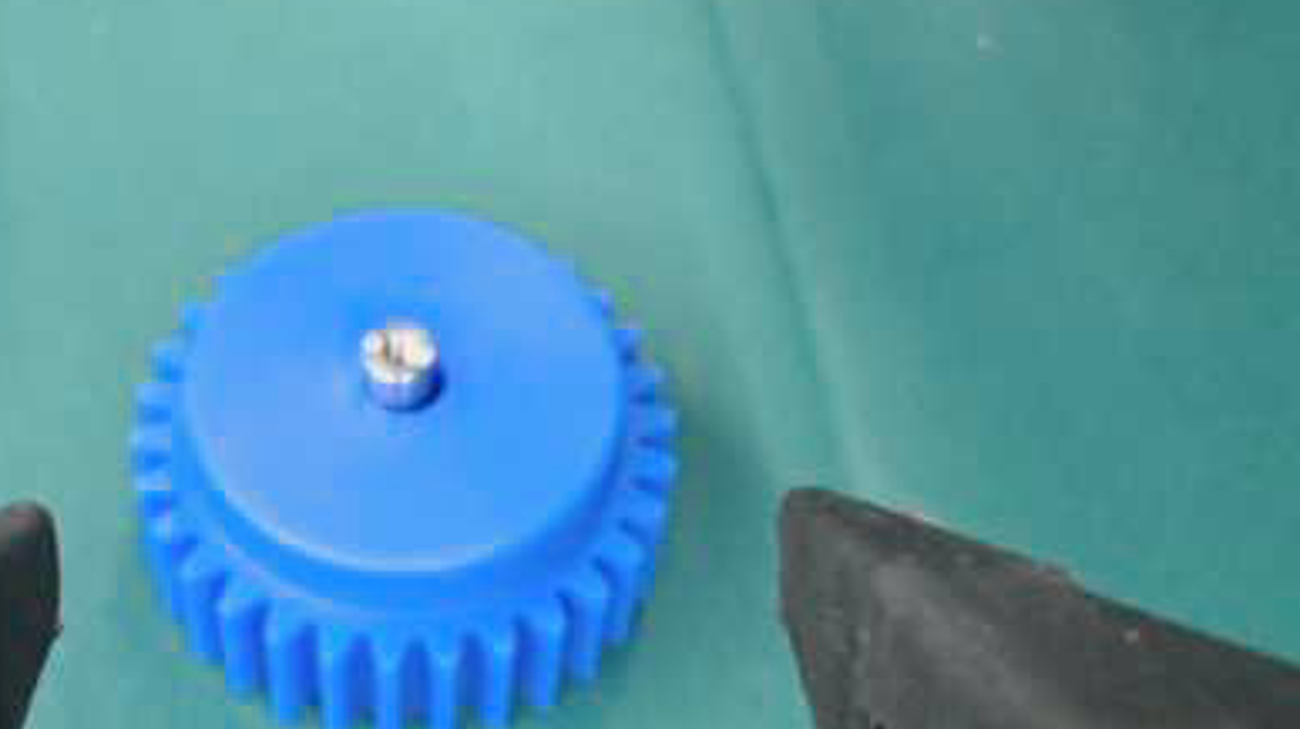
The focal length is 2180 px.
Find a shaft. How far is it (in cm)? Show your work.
Position in the image: (398, 357)
Edge pixels: (401, 324), (401, 411)
Span in the image = 411 − 324 = 87 px
Actual span ≈ 1.5 cm
Distance = focal length × actual span / span in the image = 2180 × 1.5 / 87 = 37.6 cm
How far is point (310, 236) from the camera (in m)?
0.376
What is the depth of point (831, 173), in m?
0.427
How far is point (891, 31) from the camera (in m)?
0.447
